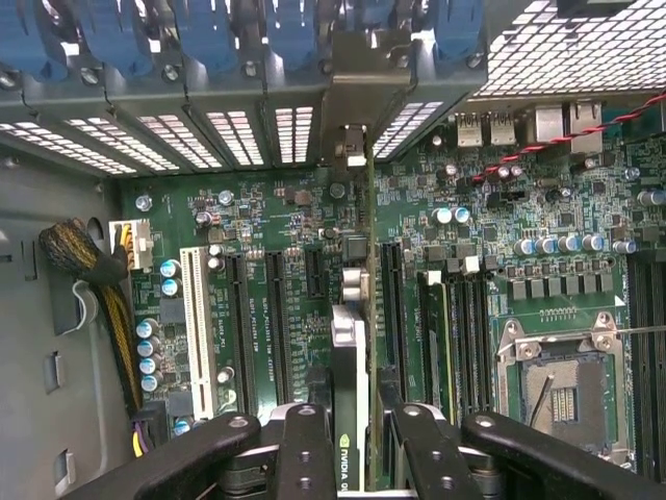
hey which is further back, the spot at pixel column 202, row 225 or the spot at pixel column 67, row 408
a: the spot at pixel column 202, row 225 b: the spot at pixel column 67, row 408
-> a: the spot at pixel column 202, row 225
I want to know how far the spot at pixel column 467, row 260 is from the camera.
a: 54.3 cm b: 13.1 cm c: 21.0 cm d: 33.8 cm
-> c: 21.0 cm
depth from camera for the spot at pixel column 438, row 281
a: 11.0 cm b: 5.9 cm c: 20.8 cm
-> c: 20.8 cm
What distance separates the spot at pixel column 438, row 235 from the camera?
a: 39.4 cm b: 22.7 cm c: 68.3 cm
-> b: 22.7 cm
